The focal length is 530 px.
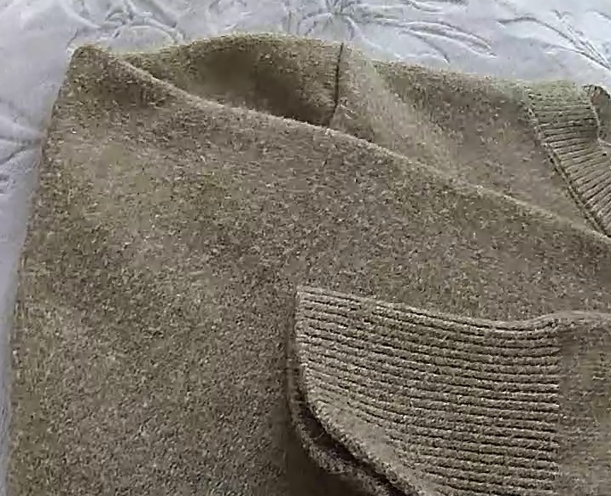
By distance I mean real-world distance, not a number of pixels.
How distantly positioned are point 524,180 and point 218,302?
11.2cm

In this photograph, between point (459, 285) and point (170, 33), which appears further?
point (170, 33)

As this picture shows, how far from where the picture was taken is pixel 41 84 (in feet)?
0.488

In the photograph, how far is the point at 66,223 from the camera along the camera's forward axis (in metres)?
0.122

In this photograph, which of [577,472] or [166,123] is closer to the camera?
[577,472]

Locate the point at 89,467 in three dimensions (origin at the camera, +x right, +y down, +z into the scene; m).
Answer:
(-0.049, 0.042, 0.099)

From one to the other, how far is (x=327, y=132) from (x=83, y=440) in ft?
0.344

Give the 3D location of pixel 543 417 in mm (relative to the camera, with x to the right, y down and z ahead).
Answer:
(62, 43, 122)

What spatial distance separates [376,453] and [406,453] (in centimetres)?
1.1

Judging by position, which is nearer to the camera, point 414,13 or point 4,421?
point 4,421

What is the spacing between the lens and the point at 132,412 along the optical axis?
0.107m

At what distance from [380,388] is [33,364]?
82 mm

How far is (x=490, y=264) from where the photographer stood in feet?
0.479

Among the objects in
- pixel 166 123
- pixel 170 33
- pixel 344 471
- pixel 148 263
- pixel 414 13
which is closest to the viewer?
pixel 344 471

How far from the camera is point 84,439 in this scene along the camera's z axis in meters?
0.102

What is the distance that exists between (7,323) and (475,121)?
0.159 metres

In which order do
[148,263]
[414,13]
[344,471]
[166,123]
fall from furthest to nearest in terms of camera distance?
[414,13] > [166,123] > [148,263] > [344,471]

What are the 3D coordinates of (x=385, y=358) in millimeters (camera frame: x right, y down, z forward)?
(19, 26, 123)

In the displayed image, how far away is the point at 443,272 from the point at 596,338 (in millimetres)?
52

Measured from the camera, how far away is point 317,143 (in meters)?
0.152

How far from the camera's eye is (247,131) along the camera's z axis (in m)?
0.150

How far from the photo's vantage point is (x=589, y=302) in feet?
0.491

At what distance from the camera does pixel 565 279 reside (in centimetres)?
15.0
